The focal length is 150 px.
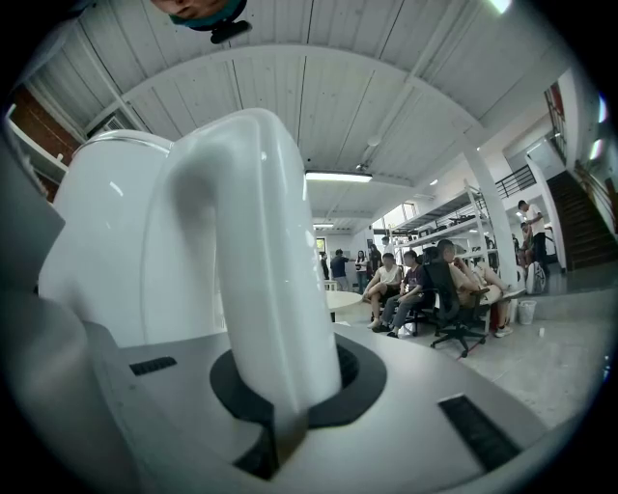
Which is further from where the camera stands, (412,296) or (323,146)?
(323,146)

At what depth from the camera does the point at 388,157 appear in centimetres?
215.7

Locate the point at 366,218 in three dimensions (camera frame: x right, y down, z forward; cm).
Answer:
(179.8, -84.9, 424.5)

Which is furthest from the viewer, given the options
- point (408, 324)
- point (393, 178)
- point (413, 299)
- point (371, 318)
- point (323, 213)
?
point (323, 213)

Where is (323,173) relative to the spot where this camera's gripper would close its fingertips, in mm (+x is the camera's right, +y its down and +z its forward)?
(242, -1180, 1995)

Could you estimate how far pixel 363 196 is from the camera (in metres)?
3.410

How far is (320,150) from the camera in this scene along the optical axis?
2.048 m

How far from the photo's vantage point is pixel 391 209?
11.866 feet

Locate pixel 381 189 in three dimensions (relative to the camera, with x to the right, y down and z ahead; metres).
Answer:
(1.752, -1.340, 3.104)

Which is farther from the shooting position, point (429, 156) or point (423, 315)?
point (429, 156)

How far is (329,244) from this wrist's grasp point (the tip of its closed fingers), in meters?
4.531

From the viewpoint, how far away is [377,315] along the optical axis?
2.064m

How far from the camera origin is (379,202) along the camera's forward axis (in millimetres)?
3678

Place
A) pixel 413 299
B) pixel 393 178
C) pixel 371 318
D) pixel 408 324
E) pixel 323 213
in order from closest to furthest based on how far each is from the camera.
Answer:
pixel 413 299
pixel 408 324
pixel 371 318
pixel 393 178
pixel 323 213

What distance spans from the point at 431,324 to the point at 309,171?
3009 mm

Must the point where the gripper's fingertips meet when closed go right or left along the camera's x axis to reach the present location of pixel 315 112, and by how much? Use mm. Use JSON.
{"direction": "right", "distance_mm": 100}

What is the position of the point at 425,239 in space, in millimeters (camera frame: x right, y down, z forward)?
(2108, -116, 2201)

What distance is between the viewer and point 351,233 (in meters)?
4.646

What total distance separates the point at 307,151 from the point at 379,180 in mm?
1569

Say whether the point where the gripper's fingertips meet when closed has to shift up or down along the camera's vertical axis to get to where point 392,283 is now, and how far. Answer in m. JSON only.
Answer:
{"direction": "down", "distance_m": 0.550}

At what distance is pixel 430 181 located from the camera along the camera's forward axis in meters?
2.327

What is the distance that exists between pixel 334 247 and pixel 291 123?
11.717 feet

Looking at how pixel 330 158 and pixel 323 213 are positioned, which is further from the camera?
pixel 323 213

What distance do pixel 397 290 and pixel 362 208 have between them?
2.707 meters

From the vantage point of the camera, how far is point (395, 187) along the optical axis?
2985mm

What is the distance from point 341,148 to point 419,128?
1242 millimetres

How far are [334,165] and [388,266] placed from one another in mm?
2012
